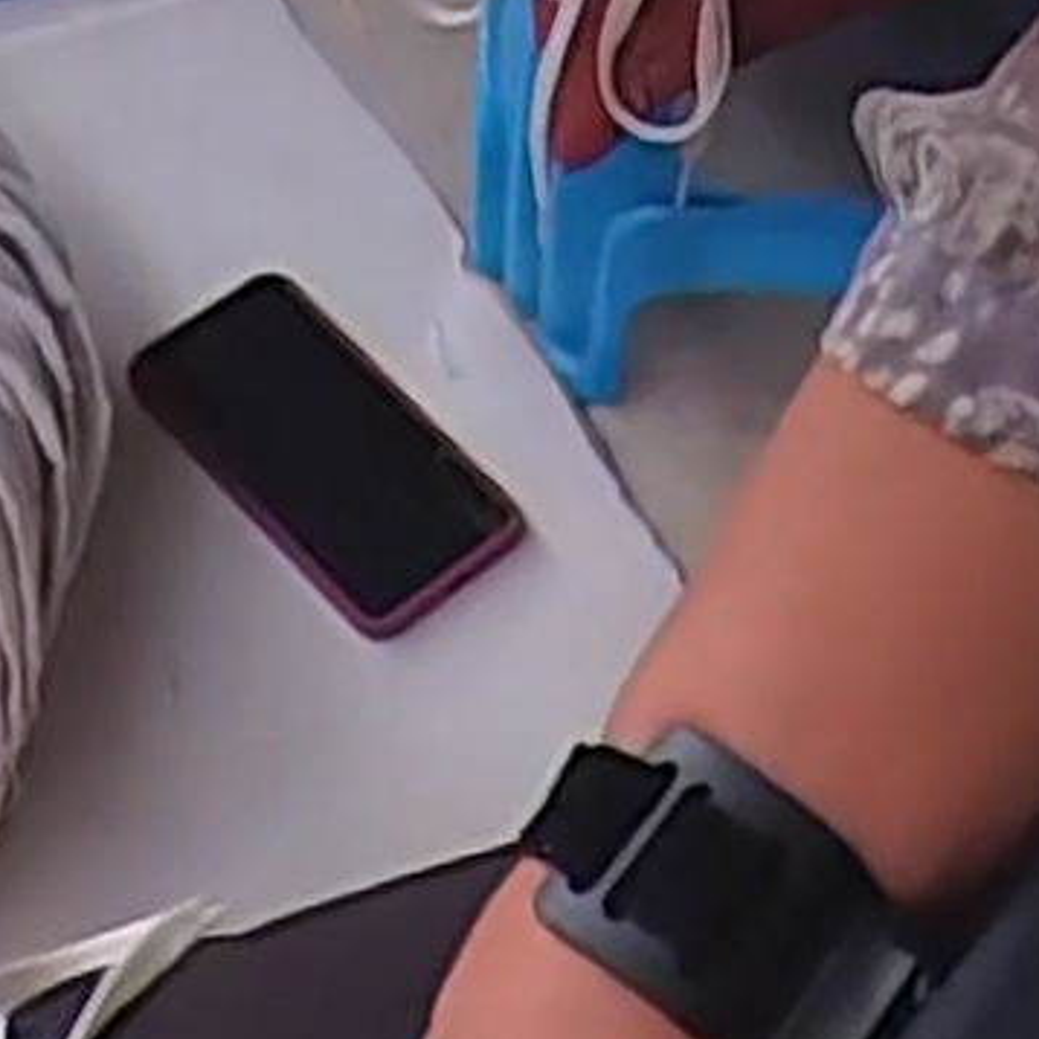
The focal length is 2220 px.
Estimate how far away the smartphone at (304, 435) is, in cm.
90.2
